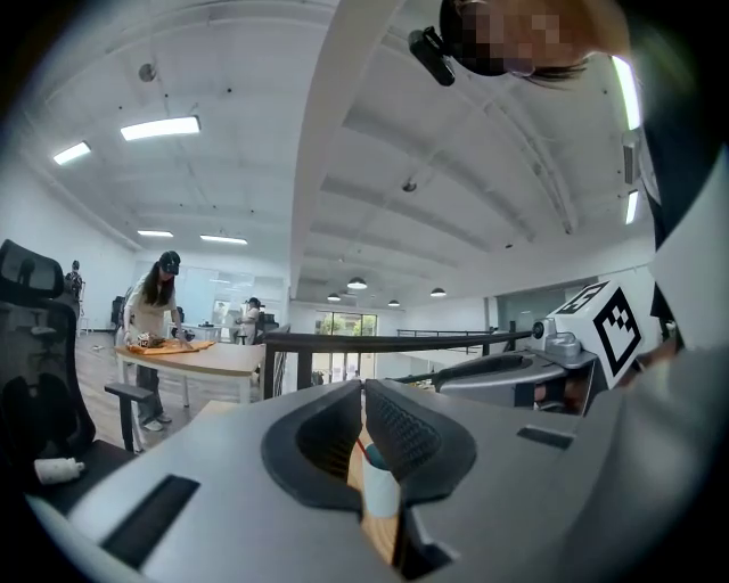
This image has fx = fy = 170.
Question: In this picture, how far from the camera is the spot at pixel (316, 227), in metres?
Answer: 5.016 m

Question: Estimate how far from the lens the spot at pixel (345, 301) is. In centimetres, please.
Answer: 805.9 cm

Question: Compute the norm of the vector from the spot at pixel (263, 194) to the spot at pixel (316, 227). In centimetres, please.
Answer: 181.4 cm

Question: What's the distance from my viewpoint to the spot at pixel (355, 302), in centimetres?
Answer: 814.1 cm

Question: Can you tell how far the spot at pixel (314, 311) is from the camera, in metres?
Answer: 7.916 m

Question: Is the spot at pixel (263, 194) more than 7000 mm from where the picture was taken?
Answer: no

